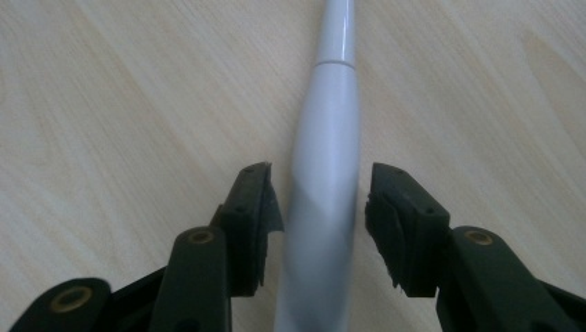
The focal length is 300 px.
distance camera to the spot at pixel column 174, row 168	12.4cm
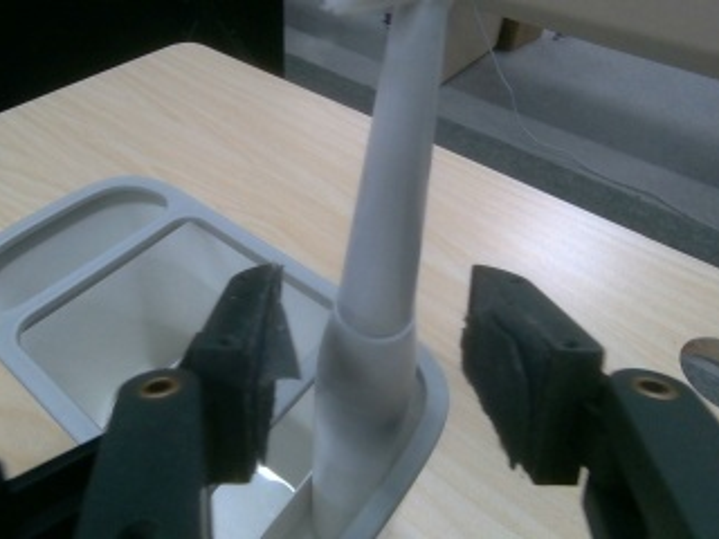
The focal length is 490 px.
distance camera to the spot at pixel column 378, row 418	8.9cm
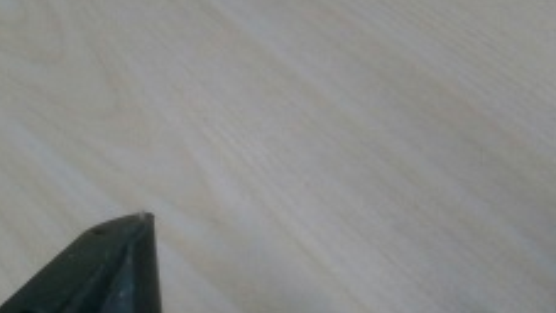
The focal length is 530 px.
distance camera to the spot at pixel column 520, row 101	14.9cm
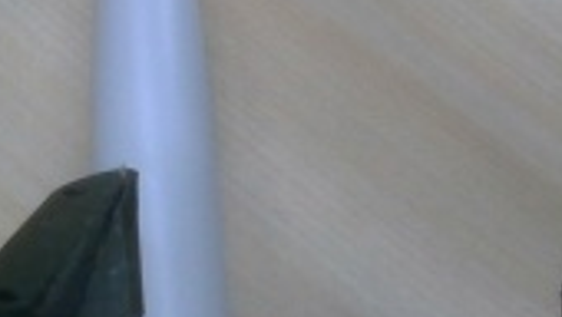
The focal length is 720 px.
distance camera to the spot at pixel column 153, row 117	15.4cm
